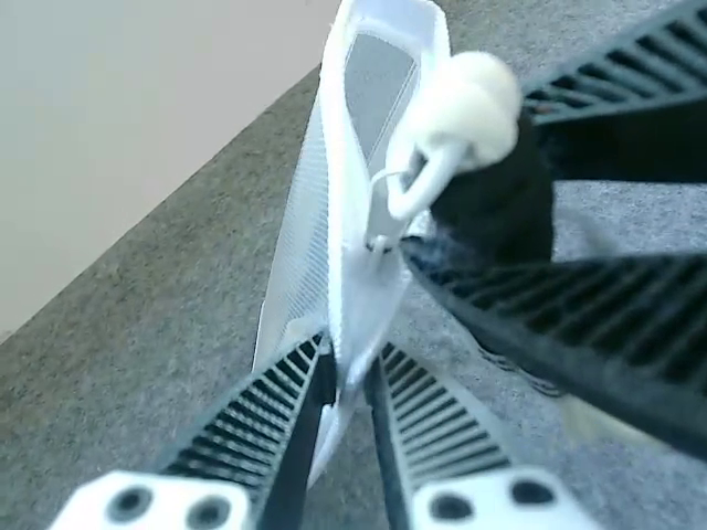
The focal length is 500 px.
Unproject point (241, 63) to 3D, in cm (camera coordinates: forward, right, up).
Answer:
(50.7, -11.2, 20.2)

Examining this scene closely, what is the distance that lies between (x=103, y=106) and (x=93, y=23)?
2.46 inches

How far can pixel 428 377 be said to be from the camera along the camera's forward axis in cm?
10.6

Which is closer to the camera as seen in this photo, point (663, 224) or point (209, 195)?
point (663, 224)

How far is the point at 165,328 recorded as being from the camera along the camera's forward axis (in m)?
0.383

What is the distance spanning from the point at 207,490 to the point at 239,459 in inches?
0.43

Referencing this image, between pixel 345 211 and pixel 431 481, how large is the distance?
63 mm

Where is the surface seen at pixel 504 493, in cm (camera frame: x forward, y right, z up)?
(7.5, 2.3, -3.4)

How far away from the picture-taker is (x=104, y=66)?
40.5 centimetres

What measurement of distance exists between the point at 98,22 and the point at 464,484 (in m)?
0.441

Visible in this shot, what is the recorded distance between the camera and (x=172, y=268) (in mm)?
432

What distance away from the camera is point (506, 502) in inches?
2.90

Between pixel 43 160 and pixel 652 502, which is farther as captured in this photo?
pixel 43 160

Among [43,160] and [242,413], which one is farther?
[43,160]

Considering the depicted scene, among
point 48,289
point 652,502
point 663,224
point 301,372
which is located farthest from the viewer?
point 48,289

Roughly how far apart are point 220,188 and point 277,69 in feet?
0.497

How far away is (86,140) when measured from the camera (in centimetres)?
41.6

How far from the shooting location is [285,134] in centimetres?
52.7

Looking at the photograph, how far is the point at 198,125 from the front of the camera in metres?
0.485

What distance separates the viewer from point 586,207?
1.137 feet

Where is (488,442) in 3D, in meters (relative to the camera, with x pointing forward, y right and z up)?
(0.086, 0.023, -0.031)

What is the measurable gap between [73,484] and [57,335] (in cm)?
15.0

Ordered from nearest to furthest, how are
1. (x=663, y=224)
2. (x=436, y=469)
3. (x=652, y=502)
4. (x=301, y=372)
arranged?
1. (x=436, y=469)
2. (x=301, y=372)
3. (x=652, y=502)
4. (x=663, y=224)
